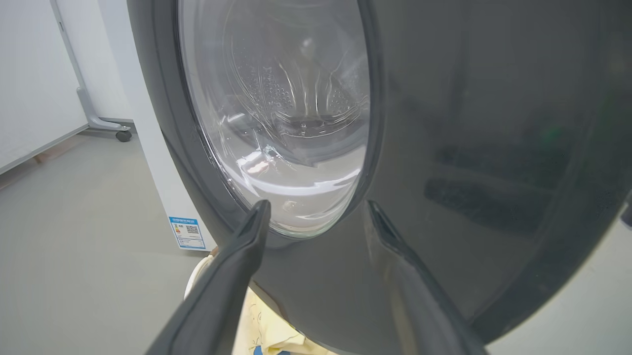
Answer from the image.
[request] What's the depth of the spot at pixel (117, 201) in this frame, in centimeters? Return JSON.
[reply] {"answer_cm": 77.7}
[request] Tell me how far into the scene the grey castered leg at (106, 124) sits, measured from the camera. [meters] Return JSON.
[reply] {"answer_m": 1.114}
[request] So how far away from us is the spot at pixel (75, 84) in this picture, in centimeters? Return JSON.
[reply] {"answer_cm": 97.9}
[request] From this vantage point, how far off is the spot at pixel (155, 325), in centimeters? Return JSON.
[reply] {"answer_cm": 47.8}
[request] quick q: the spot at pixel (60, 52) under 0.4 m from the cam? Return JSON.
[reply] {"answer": false}
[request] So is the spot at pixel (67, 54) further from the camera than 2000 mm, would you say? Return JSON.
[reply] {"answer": false}
